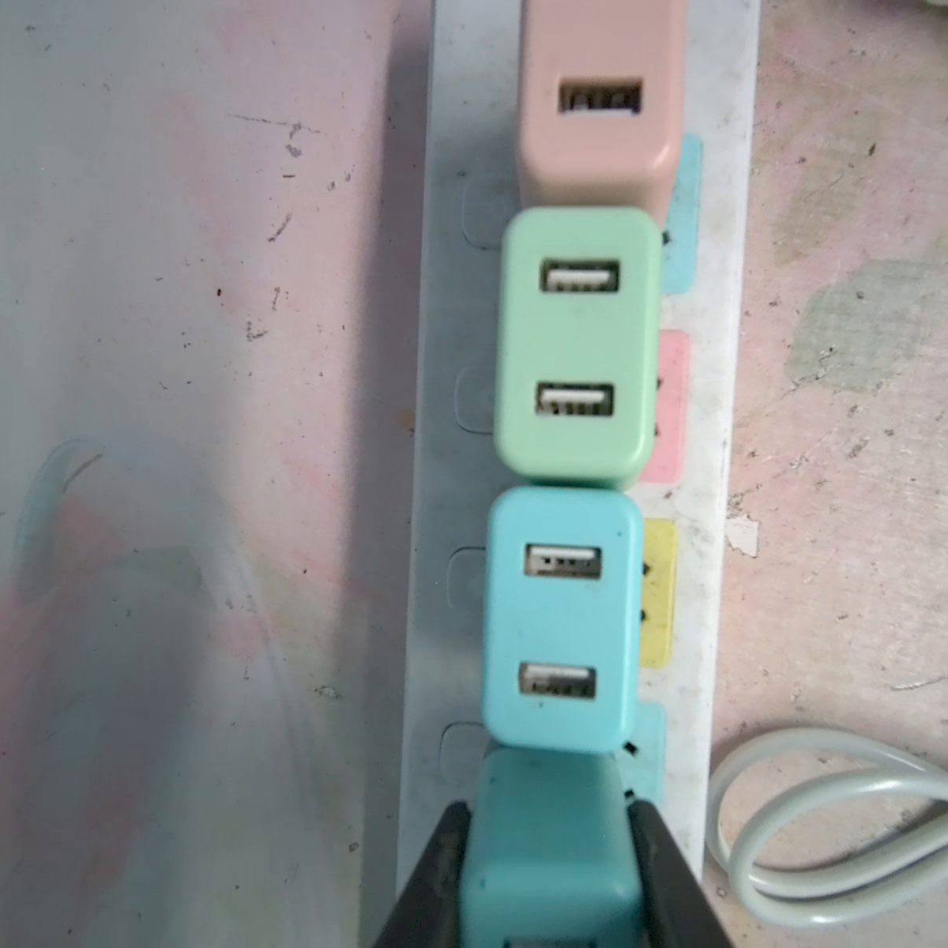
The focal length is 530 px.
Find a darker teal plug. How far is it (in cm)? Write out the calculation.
Pixel: (546, 869)
Opposite edges: (465, 848), (633, 848)
Span in the image = 633 − 465 = 168 px
Real span ≈ 2.5 cm
Depth = focal length × real span / span in the image = 530 × 2.5 / 168 = 7.9 cm
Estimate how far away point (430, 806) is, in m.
0.135
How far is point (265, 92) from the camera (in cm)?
16.2
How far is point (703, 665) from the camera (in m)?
0.130
